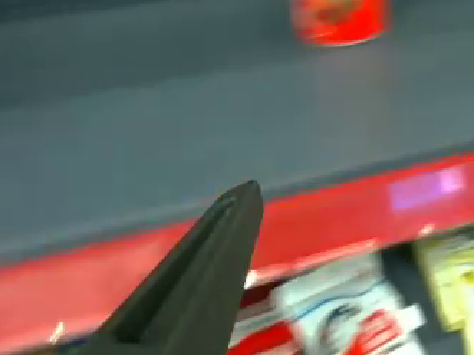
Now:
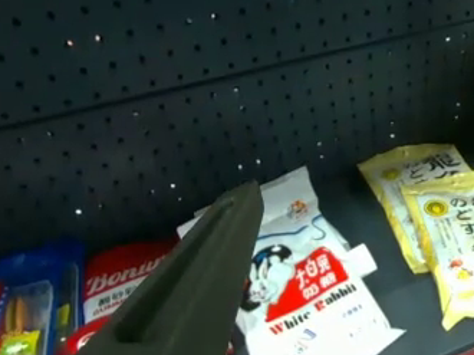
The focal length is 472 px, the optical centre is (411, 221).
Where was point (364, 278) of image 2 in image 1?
[416, 330]
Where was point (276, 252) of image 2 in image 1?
[345, 311]
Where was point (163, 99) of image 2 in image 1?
hidden
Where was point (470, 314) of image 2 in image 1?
out of view
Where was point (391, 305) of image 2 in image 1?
[436, 353]
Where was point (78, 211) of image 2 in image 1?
hidden
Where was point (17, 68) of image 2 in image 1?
hidden
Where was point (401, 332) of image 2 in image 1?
out of view
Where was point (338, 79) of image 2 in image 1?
hidden
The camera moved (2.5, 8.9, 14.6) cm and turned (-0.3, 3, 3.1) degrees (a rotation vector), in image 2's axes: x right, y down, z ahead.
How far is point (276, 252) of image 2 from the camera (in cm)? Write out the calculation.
Same point in image 1: (345, 311)
Lens distortion: small
With the camera's turn undone = (345, 311) rotated by (0.3, -3, -3.1) degrees = (325, 313)
Disparity in y = 313 - 252 = 61 px
Pixels from centre = 313 - 221 = 92 px
Depth = (focal length * move down - pixels from centre * move ahead) / disparity = (472 * 8.9 - 92 * 14.6) / 61 = (4200.8 - 1343.2) / 61 = 2857.6 / 61 = 46.8 cm
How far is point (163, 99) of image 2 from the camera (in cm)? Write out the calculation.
Same point in image 1: hidden, so can't triangulate
Depth by eye: about 45.8 cm
